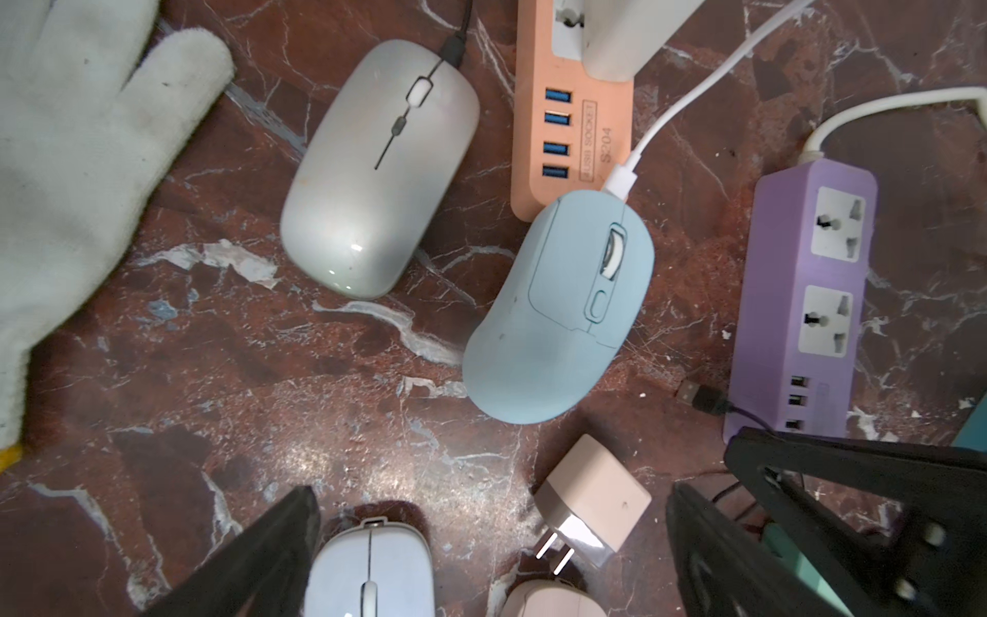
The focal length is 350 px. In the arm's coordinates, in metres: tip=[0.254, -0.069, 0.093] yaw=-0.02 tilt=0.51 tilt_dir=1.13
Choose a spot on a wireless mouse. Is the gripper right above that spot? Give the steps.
Wireless mouse: at (543, 345)
Spot straight below the gripper: (454, 409)
Offset right in the image ≈ 0.029 m
Offset up in the image ≈ 0.036 m
Image right, in the arm's axes = (cos(yaw), sin(yaw)) = (cos(-0.02), sin(-0.02)) = (1.000, -0.020)
Image up, in the arm's axes = (-sin(yaw), cos(yaw)) = (0.020, 1.000)
Move = offset right × image right + offset up × image up = 0.029 × (1.000, -0.020) + 0.036 × (0.020, 1.000) = (0.030, 0.035) m
New position = tip + move = (0.254, -0.069) + (0.030, 0.035) = (0.284, -0.034) m
Distance to move = √(0.030² + 0.035²) = 0.046 m
Lined up (within 0.02 m)? 0.046 ≥ 0.02, so no
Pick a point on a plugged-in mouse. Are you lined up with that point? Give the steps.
Plugged-in mouse: at (382, 159)
Spot straight below the gripper: (454, 409)
Offset right in the image ≈ -0.033 m
Offset up in the image ≈ 0.106 m
Image right, in the arm's axes = (cos(yaw), sin(yaw)) = (cos(-0.02), sin(-0.02)) = (1.000, -0.020)
Image up, in the arm's axes = (-sin(yaw), cos(yaw)) = (0.020, 1.000)
Move = offset right × image right + offset up × image up = -0.033 × (1.000, -0.020) + 0.106 × (0.020, 1.000) = (-0.031, 0.107) m
New position = tip + move = (0.254, -0.069) + (-0.031, 0.107) = (0.223, 0.038) m
Distance to move = √((-0.031)² + 0.107²) = 0.111 m
Lined up (within 0.02 m)? 0.111 ≥ 0.02, so no
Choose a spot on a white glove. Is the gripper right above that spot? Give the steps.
White glove: at (94, 129)
Spot straight below the gripper: (454, 409)
Offset right in the image ≈ -0.146 m
Offset up in the image ≈ 0.116 m
Image right, in the arm's axes = (cos(yaw), sin(yaw)) = (cos(-0.02), sin(-0.02)) = (1.000, -0.020)
Image up, in the arm's axes = (-sin(yaw), cos(yaw)) = (0.020, 1.000)
Move = offset right × image right + offset up × image up = -0.146 × (1.000, -0.020) + 0.116 × (0.020, 1.000) = (-0.144, 0.119) m
New position = tip + move = (0.254, -0.069) + (-0.144, 0.119) = (0.110, 0.050) m
Distance to move = √((-0.144)² + 0.119²) = 0.187 m
Lined up (within 0.02 m)? 0.187 ≥ 0.02, so no
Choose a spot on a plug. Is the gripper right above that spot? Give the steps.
Plug: at (591, 500)
Spot straight below the gripper: (454, 409)
Offset right in the image ≈ 0.063 m
Offset up in the image ≈ -0.038 m
Image right, in the arm's axes = (cos(yaw), sin(yaw)) = (cos(-0.02), sin(-0.02)) = (1.000, -0.020)
Image up, in the arm's axes = (-sin(yaw), cos(yaw)) = (0.020, 1.000)
Move = offset right × image right + offset up × image up = 0.063 × (1.000, -0.020) + (-0.038) × (0.020, 1.000) = (0.062, -0.039) m
New position = tip + move = (0.254, -0.069) + (0.062, -0.039) = (0.316, -0.108) m
Distance to move = √(0.062² + (-0.039)²) = 0.073 m
Lined up (within 0.02 m)? 0.073 ≥ 0.02, so no
